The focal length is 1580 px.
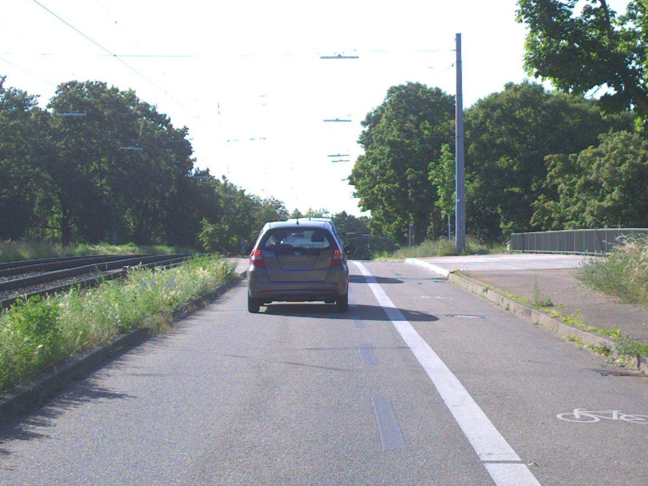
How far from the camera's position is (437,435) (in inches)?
436

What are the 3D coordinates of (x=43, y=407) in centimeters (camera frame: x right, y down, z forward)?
(-222, 129, 1254)

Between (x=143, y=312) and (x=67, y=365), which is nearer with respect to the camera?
(x=67, y=365)

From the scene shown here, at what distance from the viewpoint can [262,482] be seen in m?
9.10

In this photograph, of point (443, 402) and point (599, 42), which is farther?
point (599, 42)

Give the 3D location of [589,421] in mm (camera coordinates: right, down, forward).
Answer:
(2034, 1353, 12089)

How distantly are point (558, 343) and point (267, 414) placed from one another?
347 inches

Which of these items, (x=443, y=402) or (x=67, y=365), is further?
(x=67, y=365)

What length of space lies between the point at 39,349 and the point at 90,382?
1.42 m

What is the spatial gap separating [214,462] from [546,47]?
2078cm

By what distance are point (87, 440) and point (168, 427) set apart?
2.48ft

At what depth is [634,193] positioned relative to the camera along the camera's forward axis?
224 ft

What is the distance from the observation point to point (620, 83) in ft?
94.2

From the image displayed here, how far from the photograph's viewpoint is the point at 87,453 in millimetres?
10377

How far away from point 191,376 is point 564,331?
8.68 meters

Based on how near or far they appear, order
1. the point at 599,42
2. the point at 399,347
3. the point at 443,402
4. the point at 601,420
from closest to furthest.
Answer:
the point at 601,420, the point at 443,402, the point at 399,347, the point at 599,42

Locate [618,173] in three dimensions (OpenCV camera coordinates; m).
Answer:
(12.70, -3.00, 68.05)

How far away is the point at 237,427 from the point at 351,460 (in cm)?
169

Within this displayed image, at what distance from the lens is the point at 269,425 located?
11.6 m

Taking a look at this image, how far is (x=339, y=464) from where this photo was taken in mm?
9829

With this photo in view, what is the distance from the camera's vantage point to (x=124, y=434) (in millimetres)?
11303

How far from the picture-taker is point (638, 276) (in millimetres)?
28719

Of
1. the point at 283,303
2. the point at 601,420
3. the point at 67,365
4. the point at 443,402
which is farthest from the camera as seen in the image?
the point at 283,303
